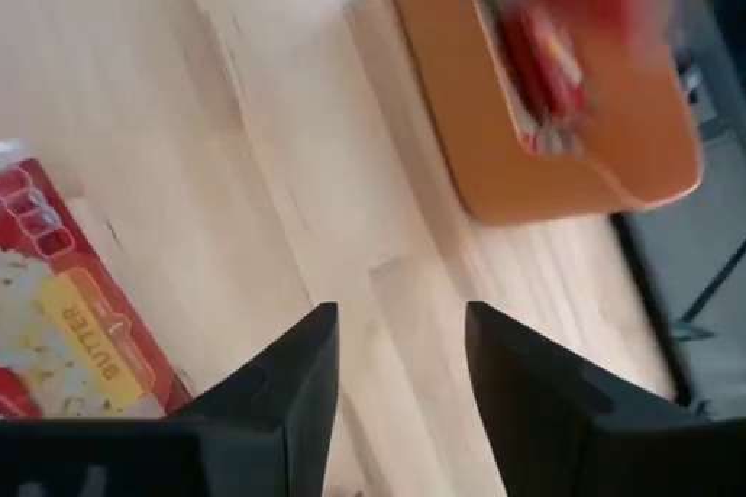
**What 3D move, in the hand's own frame, puts the fingertips on the loose bag at (21, 323)?**
0.148 m left, 0.042 m down, 0.066 m forward.

